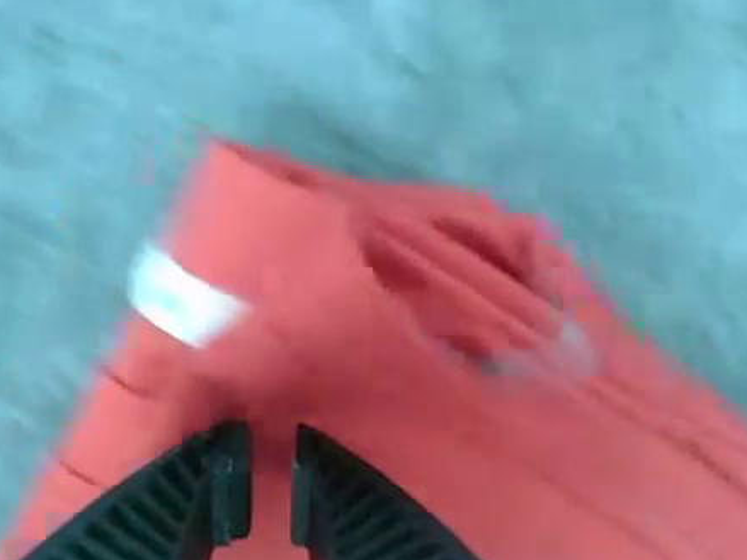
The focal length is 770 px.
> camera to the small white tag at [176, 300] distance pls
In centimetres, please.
approximately 13.0 centimetres
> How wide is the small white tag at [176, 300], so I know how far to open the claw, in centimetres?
approximately 1.1 centimetres
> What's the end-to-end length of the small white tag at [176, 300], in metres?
approximately 0.019 metres
